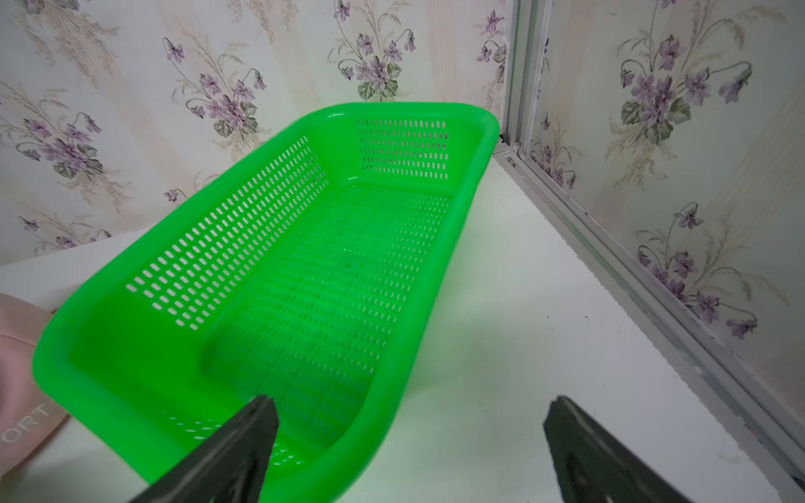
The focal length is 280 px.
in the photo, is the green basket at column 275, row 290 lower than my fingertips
No.
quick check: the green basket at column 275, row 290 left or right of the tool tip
Left.
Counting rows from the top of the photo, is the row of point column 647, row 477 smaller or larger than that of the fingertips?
Larger.
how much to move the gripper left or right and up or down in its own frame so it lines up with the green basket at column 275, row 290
14.6 centimeters left; 8.8 centimeters down.
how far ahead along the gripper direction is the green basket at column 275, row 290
Approximately 19.6 centimeters.
